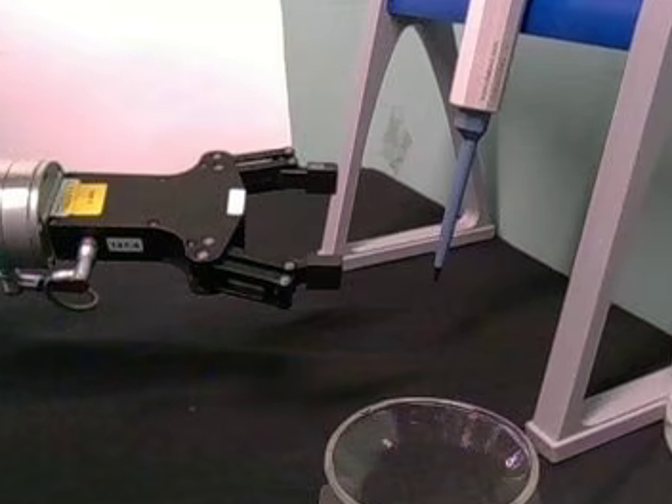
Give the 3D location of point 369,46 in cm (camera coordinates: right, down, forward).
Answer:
(2.6, -15.6, 57.5)

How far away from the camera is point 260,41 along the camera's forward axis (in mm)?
1131

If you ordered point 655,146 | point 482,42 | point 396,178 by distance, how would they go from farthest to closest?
point 396,178 → point 482,42 → point 655,146

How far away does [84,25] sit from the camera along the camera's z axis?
1056 mm

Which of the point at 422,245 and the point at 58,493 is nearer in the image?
the point at 58,493

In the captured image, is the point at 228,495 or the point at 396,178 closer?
the point at 228,495

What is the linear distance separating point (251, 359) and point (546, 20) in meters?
0.278

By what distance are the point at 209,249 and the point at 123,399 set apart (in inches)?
5.55

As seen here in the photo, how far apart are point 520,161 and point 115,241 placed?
0.373m

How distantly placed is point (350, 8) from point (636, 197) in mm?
618

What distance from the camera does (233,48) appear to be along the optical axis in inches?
44.25

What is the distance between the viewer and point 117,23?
3.498 feet

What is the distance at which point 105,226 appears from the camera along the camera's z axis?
0.385m

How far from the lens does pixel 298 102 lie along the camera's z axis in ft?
3.723

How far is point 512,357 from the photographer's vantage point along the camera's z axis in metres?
0.486

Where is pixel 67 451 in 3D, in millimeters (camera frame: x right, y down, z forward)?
(-146, 110, 420)

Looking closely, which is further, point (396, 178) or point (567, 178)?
point (396, 178)

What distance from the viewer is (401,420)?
174mm

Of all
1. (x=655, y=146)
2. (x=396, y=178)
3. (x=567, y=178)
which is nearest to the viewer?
(x=655, y=146)

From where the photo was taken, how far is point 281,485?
38.2 cm

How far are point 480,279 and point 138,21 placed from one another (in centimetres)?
70.0

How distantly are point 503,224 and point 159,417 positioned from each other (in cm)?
36.6

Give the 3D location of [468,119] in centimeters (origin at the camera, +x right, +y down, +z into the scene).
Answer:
(7.7, -7.7, 43.2)
